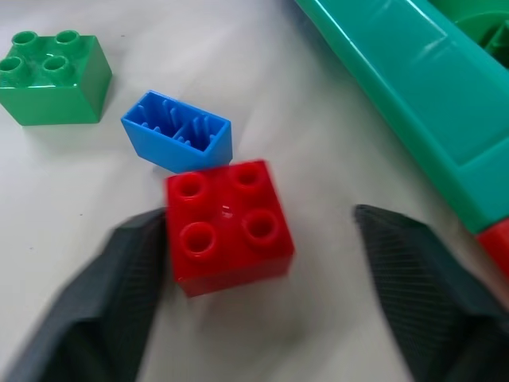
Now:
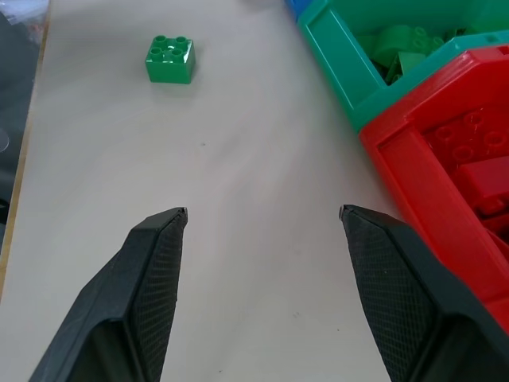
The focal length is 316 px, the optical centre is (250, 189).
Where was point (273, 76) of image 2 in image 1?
[253, 88]
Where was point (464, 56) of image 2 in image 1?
out of view
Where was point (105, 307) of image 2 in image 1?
on the gripper
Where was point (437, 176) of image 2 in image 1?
out of view
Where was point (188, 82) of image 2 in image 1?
[97, 118]
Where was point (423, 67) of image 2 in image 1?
out of view
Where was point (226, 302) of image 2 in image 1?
out of view
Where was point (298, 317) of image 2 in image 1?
out of view
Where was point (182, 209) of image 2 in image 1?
on the gripper
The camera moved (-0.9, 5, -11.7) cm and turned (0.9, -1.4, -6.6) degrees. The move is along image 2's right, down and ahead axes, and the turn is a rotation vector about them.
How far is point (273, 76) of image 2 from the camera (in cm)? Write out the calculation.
Match in image 1: (253, 88)
Lens distortion: small
Corrected for the turn = (253, 88) rotated by (-0.9, 1.4, 6.6) degrees = (272, 95)
Disparity in y = 95 - 76 = 19 px
Pixels from centre = 95 - 189 = -94 px
Depth = (focal length × move down - pixels from centre × move ahead) / disparity = (316 × 5 - (-94) × (-11.7)) / 19 = (1580 - 1099.8) / 19 = 480.2 / 19 = 25.3 cm
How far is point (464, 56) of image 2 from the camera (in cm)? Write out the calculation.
Match in image 1: out of view, so can't triangulate
Depth ≈ 15.2 cm
